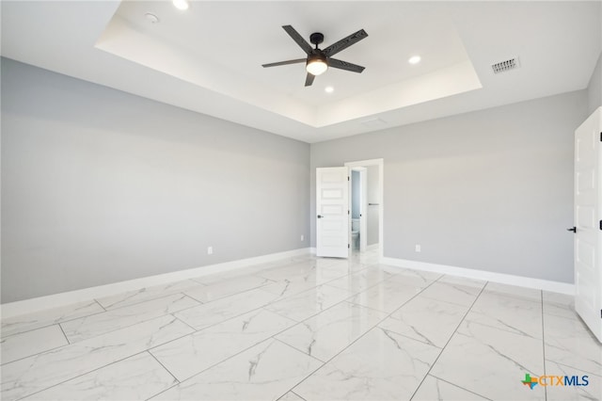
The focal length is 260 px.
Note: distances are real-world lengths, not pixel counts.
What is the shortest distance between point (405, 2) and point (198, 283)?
4343mm

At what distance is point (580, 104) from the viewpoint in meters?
3.43

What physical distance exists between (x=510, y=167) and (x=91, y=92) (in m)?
6.00

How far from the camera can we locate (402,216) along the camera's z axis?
16.5 feet

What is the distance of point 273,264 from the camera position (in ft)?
17.1

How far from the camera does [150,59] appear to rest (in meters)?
2.97

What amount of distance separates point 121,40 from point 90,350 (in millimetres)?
3038

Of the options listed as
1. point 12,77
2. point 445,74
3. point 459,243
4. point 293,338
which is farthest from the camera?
point 459,243

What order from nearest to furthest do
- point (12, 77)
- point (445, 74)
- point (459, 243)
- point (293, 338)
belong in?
point (293, 338) → point (12, 77) → point (445, 74) → point (459, 243)

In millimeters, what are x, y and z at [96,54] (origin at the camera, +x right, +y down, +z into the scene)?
(-2162, -1546, 2707)

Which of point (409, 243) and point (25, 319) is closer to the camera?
point (25, 319)

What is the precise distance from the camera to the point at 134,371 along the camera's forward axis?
1909 mm

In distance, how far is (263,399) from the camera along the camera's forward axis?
5.37 ft

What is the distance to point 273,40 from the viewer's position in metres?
3.00

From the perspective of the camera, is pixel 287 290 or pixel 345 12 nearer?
pixel 345 12

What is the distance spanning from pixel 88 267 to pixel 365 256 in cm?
505

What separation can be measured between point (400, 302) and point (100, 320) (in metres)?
3.42

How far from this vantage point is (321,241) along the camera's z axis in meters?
5.94

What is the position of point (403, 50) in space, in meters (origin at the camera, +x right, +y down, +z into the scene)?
(1.27, -1.87, 3.19)

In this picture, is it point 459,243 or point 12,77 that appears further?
point 459,243

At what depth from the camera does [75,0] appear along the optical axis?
2041 millimetres

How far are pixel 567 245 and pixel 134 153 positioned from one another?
20.3ft

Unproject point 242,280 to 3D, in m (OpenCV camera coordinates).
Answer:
(-0.95, 1.29, 4.14)
